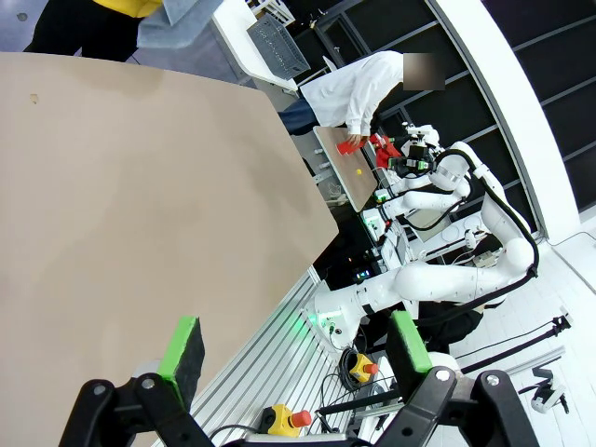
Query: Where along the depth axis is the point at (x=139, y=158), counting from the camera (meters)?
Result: Around 0.517 meters.
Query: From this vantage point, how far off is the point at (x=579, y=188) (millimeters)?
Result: I'd estimate 2598 millimeters.
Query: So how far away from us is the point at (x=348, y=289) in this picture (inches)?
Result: About 42.4 inches.
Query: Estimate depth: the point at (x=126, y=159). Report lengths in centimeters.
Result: Its depth is about 48.9 centimeters.
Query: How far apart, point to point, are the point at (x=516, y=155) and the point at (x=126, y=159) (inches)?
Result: Around 134.0 inches, point to point.
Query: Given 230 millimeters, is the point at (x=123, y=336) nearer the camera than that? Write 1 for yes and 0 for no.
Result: 0
